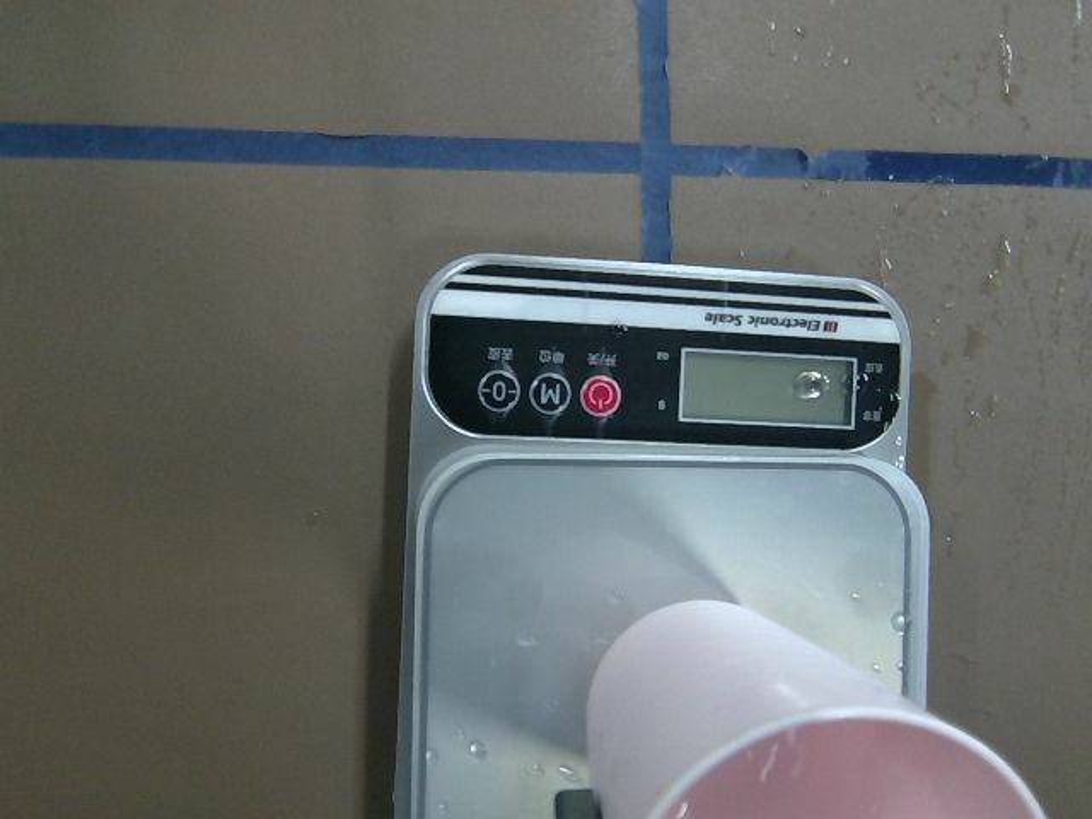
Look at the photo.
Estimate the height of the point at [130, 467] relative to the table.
Its height is 0.0 centimeters.
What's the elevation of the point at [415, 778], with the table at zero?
It's 3.6 centimeters up.
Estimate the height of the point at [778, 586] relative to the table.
It's 3.6 centimeters up.
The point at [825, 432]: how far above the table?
It's 2.1 centimeters up.
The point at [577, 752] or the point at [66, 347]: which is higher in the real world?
It's the point at [577, 752].
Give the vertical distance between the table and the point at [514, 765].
It's 3.6 centimeters up.
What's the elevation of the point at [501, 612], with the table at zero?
It's 3.5 centimeters up.
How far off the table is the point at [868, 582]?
Its height is 3.6 centimeters.
